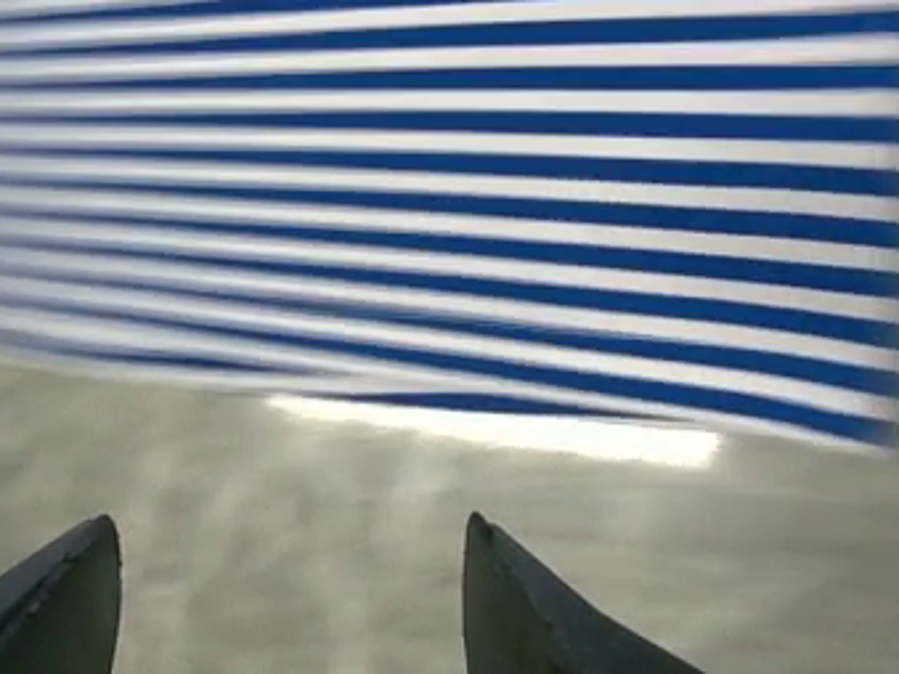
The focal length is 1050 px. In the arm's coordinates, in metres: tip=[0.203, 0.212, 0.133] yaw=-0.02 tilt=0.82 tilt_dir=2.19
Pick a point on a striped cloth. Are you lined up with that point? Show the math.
Striped cloth: pixel (470, 99)
Going straight down, the gripper lands at: (580, 394)
Gap right in the picture: about -0.029 m
Gap up in the picture: about 0.067 m
Picture right, in the arm's axes = (cos(yaw), sin(yaw)) = (cos(-0.02), sin(-0.02)) = (1.000, -0.020)
Picture up, in the arm's axes = (-sin(yaw), cos(yaw)) = (0.020, 1.000)
Move = gap right * picture right + gap up * picture up = -0.029 * (1.000, -0.020) + 0.067 * (0.020, 1.000) = (-0.028, 0.068) m
Goal = tip + move = (0.203, 0.212) + (-0.028, 0.068) = (0.175, 0.280) m
Length of the move = sqrt((-0.028)^2 + 0.068^2) = 0.074 m
Lined up (within 0.02 m)? 0.074 >= 0.02, so no
